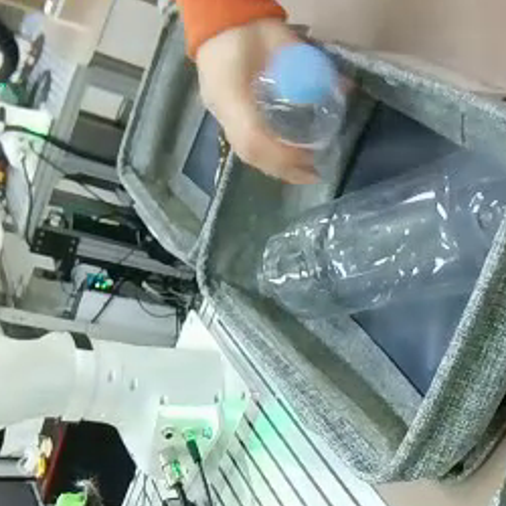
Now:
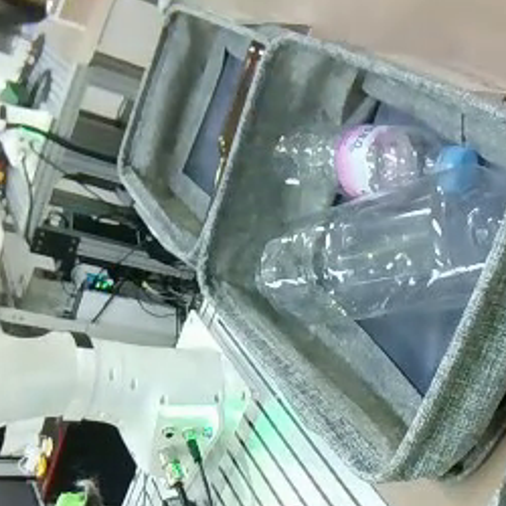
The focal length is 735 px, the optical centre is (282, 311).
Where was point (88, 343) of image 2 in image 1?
[87, 344]
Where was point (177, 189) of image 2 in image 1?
[176, 189]
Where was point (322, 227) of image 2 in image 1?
[325, 219]
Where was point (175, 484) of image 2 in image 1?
[174, 485]
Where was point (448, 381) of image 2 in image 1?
[448, 381]
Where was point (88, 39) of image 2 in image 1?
[87, 39]
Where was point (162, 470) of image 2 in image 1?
[162, 471]
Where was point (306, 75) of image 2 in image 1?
hidden
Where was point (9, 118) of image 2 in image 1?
[8, 120]
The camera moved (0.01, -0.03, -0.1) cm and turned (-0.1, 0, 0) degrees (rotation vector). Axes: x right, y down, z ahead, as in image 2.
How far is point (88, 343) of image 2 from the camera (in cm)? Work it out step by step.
Same point in image 1: (87, 344)
Lens distortion: too large to triangulate
Estimated depth ≈ 97.0 cm
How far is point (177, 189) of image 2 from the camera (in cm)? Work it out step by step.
Same point in image 1: (176, 189)
Lens distortion: small
Without the rotation = (176, 189) rotated by (0.1, 0, 0) degrees = (176, 188)
Parallax in x = 176 - 177 = -1 px, too small to triangulate
Estimated depth ≈ 88.3 cm
